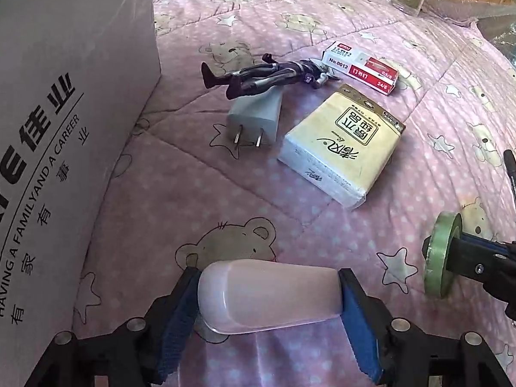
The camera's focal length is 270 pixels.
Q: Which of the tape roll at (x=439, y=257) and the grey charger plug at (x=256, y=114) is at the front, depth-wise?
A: The tape roll
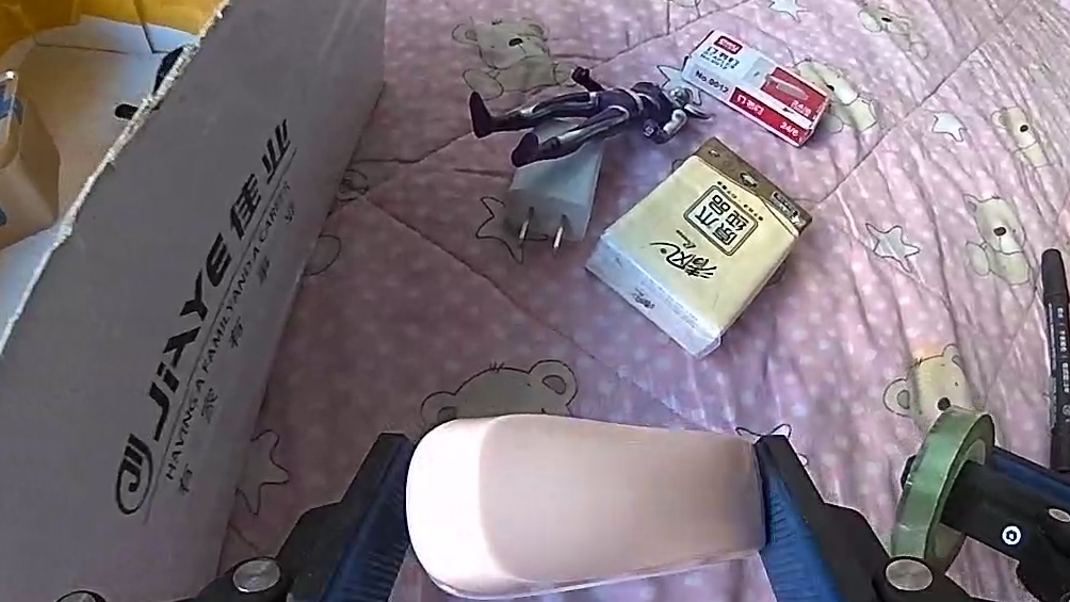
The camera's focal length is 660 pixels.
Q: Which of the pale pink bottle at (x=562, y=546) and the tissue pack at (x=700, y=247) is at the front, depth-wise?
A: The pale pink bottle
